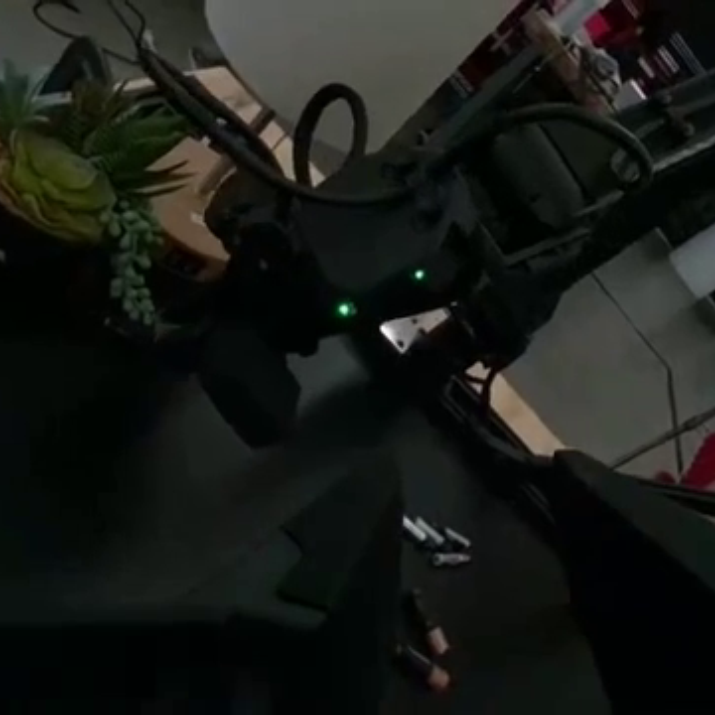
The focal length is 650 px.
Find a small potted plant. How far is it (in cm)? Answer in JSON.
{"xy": [68, 177], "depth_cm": 37.7}
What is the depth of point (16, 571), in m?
0.320
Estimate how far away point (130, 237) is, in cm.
41.5
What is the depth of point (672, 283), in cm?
520.0
